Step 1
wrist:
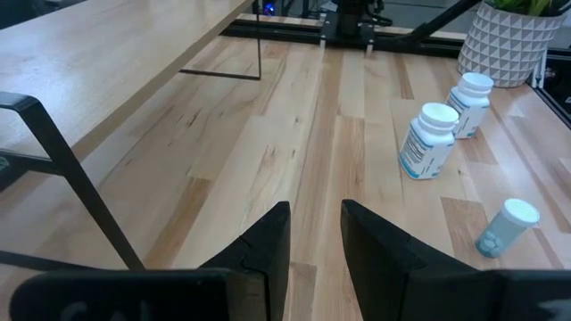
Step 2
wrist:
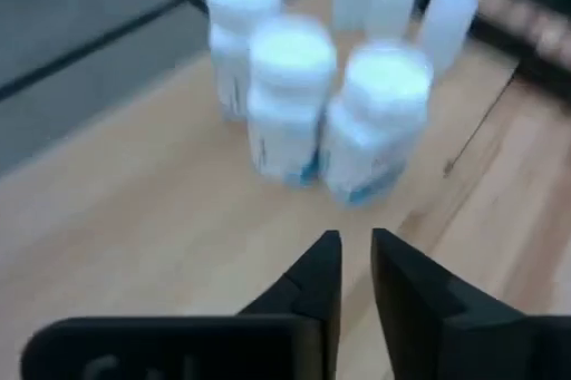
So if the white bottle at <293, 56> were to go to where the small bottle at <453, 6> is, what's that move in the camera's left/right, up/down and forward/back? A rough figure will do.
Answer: 10 centimetres to the right, 6 centimetres up, 8 centimetres forward
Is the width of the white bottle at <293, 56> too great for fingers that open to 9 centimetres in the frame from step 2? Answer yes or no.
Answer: no
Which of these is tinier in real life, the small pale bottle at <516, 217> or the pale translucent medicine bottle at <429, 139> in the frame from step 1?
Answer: the small pale bottle
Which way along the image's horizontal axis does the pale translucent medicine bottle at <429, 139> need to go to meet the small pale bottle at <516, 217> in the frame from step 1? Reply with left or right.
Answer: right
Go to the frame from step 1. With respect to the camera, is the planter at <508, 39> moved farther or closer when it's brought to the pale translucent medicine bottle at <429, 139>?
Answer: closer
